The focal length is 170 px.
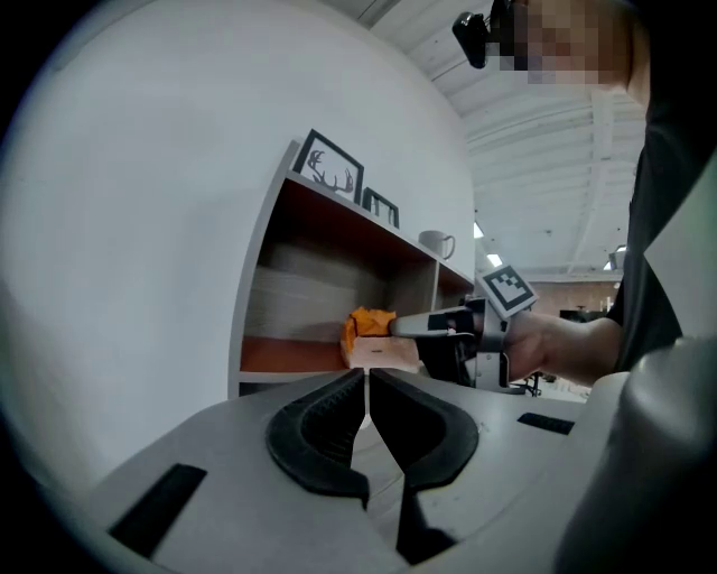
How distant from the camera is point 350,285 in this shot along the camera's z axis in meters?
0.361

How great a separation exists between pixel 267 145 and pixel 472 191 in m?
1.148

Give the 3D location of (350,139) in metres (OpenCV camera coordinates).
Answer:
(-0.028, -0.371, 0.348)

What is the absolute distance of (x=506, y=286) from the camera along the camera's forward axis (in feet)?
0.558

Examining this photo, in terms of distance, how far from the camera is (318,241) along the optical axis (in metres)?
0.317

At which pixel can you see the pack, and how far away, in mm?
(368, 330), 230 mm

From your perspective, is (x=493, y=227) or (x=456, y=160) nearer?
(x=456, y=160)

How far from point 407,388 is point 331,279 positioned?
0.916ft

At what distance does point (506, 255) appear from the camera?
3140 mm

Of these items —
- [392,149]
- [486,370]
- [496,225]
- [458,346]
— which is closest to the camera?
[486,370]

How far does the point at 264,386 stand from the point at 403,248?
1.156ft

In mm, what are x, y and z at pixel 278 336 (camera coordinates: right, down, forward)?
(-144, 88, 271)

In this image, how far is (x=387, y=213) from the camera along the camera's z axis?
41.0cm

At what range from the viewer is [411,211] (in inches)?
19.11

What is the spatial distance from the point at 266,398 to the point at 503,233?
12.257 ft

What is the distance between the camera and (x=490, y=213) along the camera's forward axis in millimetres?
2137

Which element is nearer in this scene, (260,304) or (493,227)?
(260,304)

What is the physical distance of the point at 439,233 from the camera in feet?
1.335
